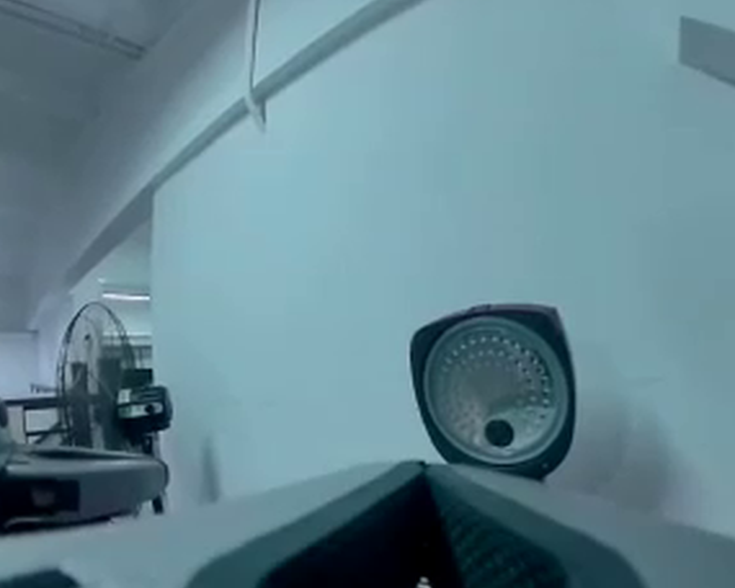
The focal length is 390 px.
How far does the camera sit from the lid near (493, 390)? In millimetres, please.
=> 563
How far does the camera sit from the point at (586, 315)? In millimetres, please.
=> 629
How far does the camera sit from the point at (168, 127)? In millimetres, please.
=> 1795
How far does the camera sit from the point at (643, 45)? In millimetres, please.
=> 548
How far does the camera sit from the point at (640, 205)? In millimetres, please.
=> 568
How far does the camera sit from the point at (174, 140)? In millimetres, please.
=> 1723
